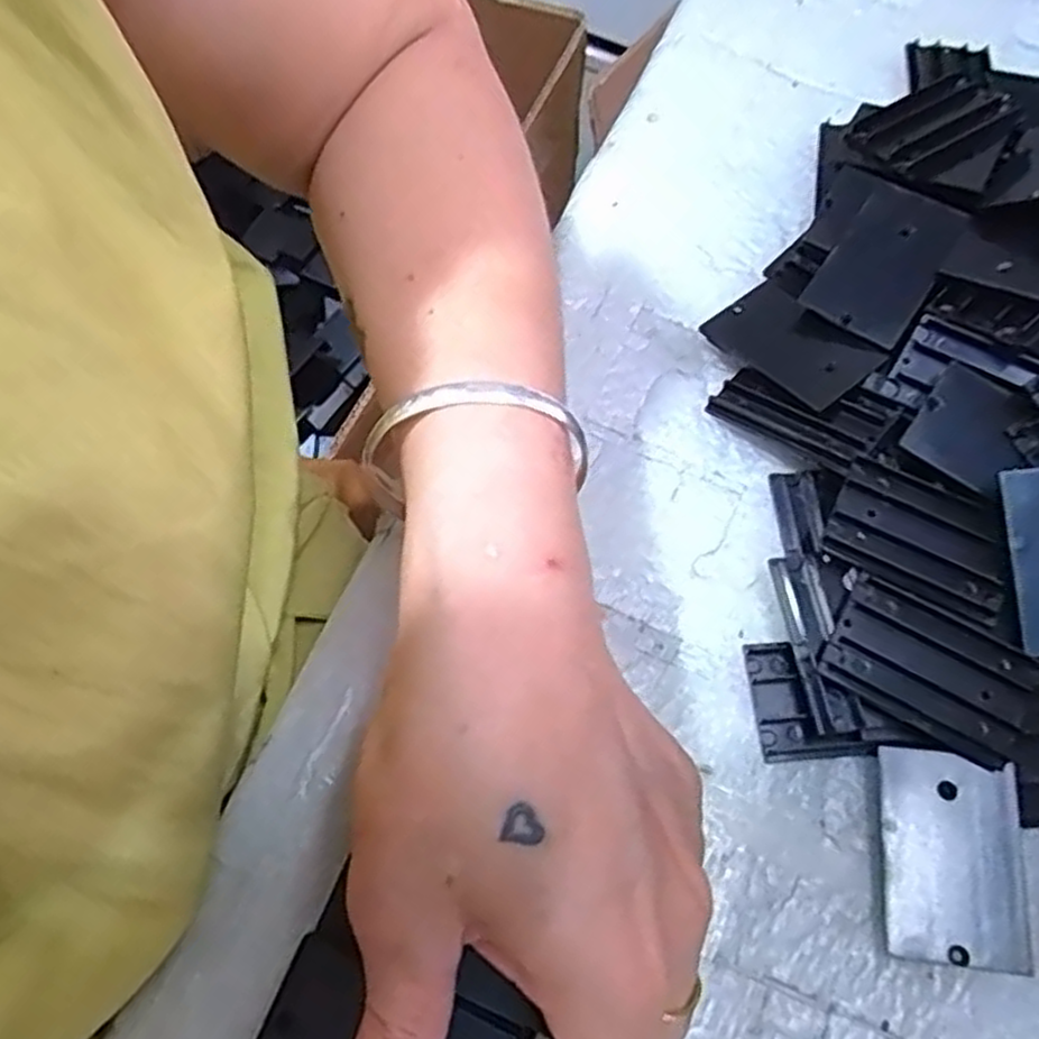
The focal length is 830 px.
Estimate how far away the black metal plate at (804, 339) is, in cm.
29.4
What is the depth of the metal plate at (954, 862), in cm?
23.1
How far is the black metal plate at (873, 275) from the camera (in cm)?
29.6
